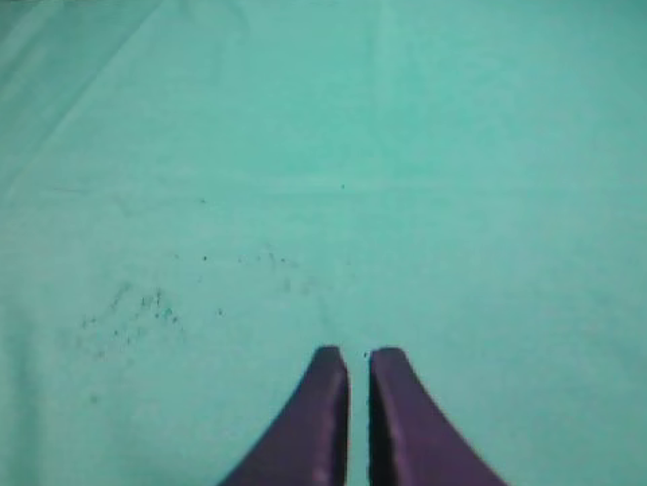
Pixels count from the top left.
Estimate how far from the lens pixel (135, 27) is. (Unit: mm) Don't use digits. Six hundred thirty millimetres.
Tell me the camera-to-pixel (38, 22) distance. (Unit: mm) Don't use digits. Six hundred seventy-one millimetres.
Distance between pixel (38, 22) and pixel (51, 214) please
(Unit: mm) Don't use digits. Three hundred forty-nine millimetres.
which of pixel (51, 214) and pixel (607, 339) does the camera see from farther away Pixel (51, 214).
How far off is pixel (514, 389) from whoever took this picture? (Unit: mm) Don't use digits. Two hundred seventy-six millimetres.
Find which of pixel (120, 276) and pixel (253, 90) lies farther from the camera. Pixel (253, 90).
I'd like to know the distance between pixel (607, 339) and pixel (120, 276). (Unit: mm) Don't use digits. Two hundred forty-six millimetres.
